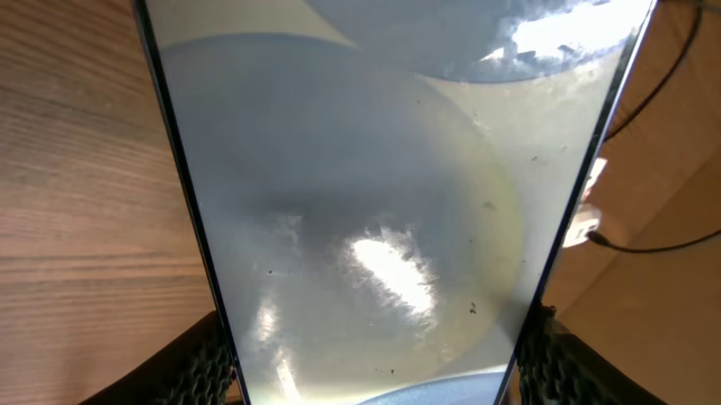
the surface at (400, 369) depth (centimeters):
9.7
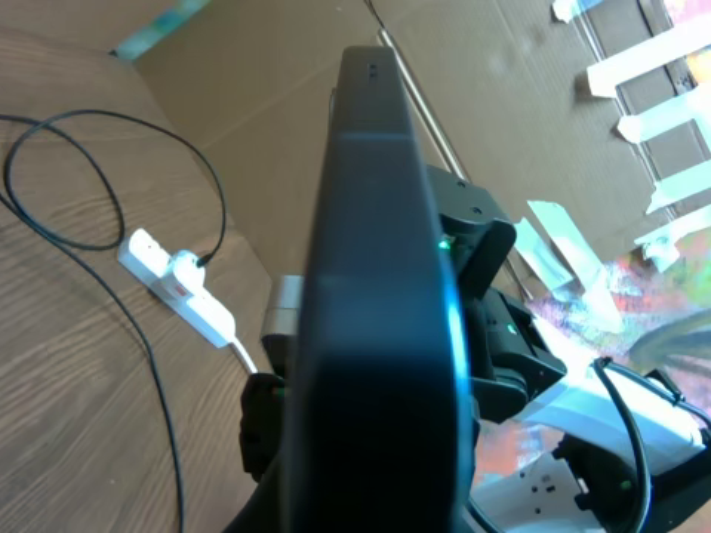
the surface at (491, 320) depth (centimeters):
28.6
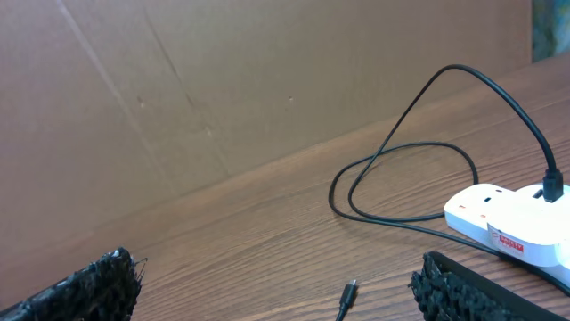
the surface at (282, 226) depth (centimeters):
42.8
